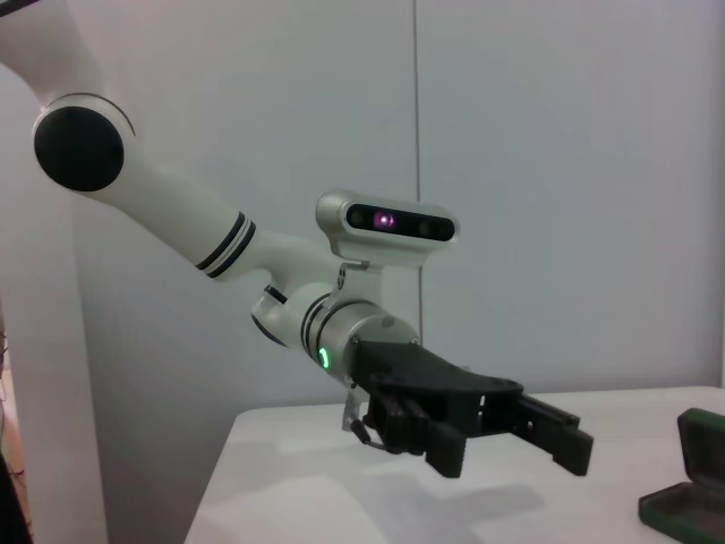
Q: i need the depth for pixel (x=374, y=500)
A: Approximately 60.0 centimeters.
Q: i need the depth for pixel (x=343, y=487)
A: Approximately 62.2 centimeters.
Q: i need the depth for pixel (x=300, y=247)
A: Approximately 55.0 centimeters.
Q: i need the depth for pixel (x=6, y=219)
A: Approximately 75.3 centimeters.
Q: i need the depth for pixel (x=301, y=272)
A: Approximately 54.7 centimeters.
